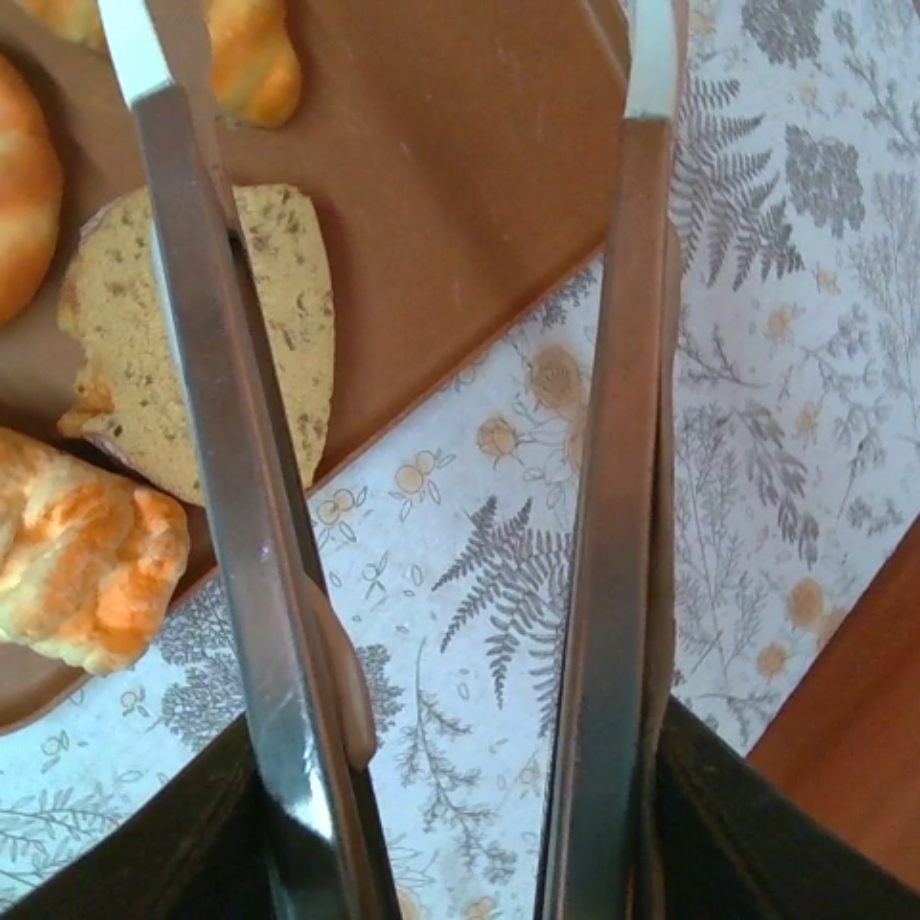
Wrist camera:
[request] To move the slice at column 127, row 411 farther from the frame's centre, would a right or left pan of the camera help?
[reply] right
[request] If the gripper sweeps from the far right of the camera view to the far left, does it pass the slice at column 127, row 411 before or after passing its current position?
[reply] after
